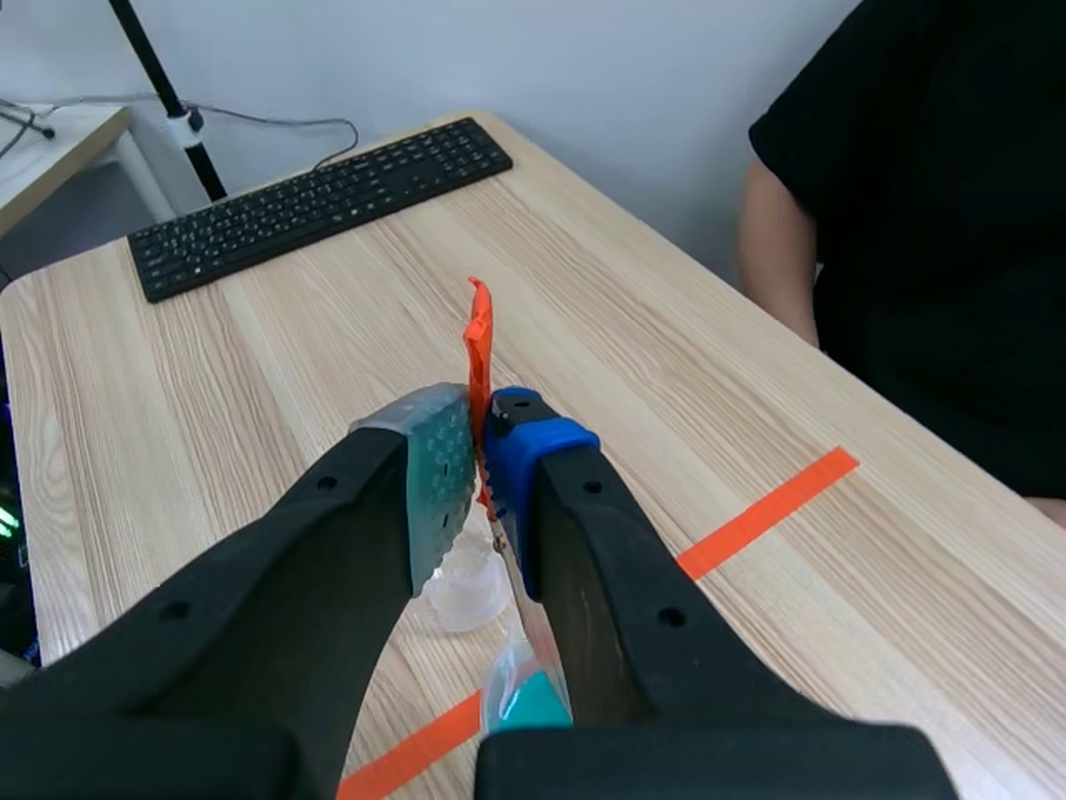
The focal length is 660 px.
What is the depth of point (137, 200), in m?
1.031
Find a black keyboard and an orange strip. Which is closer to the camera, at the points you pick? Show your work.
Black keyboard: at (184, 254), depth ≈ 67.6 cm
Orange strip: at (387, 774), depth ≈ 36.8 cm
Depths: 36.8 < 67.6
Closer: orange strip
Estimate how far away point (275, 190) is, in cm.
73.7
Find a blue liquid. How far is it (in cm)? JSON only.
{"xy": [535, 707], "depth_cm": 35.1}
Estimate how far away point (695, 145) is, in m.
0.869
